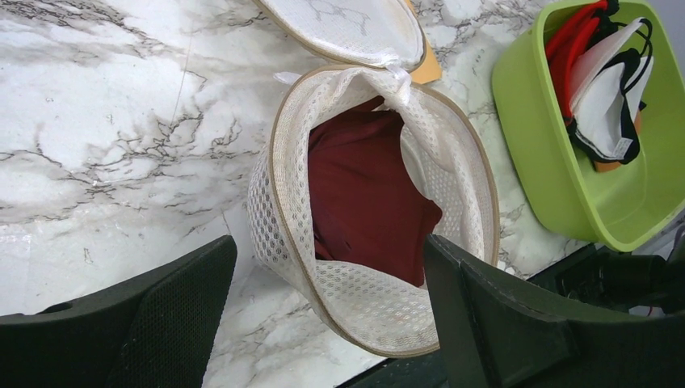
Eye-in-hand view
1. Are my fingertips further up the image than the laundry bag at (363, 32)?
No.
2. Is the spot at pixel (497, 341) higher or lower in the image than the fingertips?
The spot at pixel (497, 341) is lower in the image.
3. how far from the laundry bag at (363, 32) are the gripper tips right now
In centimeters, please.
The gap between the jaw tips and the laundry bag at (363, 32) is about 19.0cm.
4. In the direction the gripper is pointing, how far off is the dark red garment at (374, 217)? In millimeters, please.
The axial distance from the jaws to the dark red garment at (374, 217) is 79mm.
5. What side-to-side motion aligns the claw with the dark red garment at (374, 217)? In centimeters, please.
Compared with the fingertips, the dark red garment at (374, 217) sits off to the side by 3.0cm right.
